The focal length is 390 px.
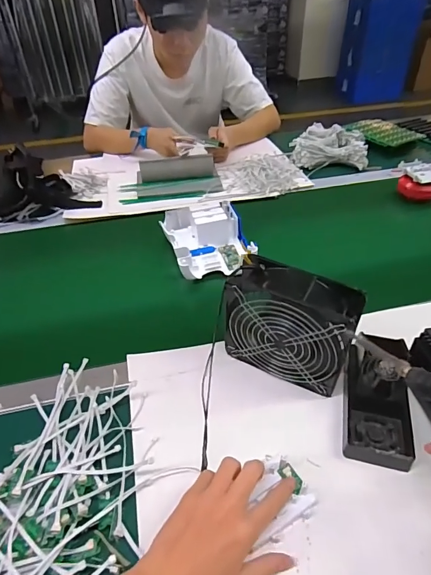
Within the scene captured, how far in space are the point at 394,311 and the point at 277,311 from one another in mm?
272

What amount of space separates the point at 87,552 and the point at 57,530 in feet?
0.12

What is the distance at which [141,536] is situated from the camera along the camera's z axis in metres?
0.38

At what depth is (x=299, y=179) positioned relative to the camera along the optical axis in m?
0.93

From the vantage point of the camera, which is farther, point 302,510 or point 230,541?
point 302,510

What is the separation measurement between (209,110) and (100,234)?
580 millimetres

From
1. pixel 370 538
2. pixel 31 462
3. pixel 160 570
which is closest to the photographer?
pixel 160 570

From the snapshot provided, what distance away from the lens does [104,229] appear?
2.948 ft

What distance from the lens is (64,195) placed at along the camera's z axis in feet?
2.85

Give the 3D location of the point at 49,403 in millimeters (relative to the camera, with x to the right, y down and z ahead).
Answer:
(-212, 147, 494)

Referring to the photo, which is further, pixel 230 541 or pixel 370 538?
pixel 370 538

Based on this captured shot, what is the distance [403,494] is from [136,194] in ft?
2.41

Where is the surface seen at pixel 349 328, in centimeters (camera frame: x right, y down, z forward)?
(13.7, 4.2, 39.8)

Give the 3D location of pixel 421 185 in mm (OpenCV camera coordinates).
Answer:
(438, -217, 828)

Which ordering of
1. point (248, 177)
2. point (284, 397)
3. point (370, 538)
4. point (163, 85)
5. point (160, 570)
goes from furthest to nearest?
point (163, 85)
point (248, 177)
point (284, 397)
point (370, 538)
point (160, 570)

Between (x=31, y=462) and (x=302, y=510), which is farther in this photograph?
(x=31, y=462)

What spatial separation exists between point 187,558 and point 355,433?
9.28 inches

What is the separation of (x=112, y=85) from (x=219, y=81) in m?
0.31

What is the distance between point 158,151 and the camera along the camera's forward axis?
1.01m

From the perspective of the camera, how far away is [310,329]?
0.43 metres

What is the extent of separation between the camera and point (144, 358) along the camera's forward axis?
20.73 inches

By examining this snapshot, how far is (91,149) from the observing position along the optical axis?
3.622 feet

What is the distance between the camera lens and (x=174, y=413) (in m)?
0.48
